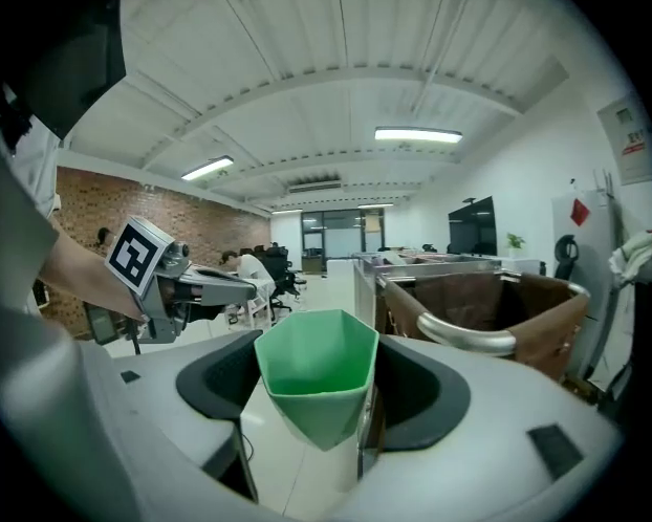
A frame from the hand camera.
- How far away does point <368, 240> sit from the point where this was shot in feet?
- 17.0 ft.
- How far from the camera would you say point <405, 203> is in feet?
- 16.1 ft.
- Can you see whether point <216, 191> or point <387, 140> is farther from the camera?
- Point <216, 191>.
- Distance of point <349, 295> from the lens in feet?
- 11.5 ft.
- Please tell me the depth of point <318, 130> as seen from the camera. (in feet)
- 6.5 ft.
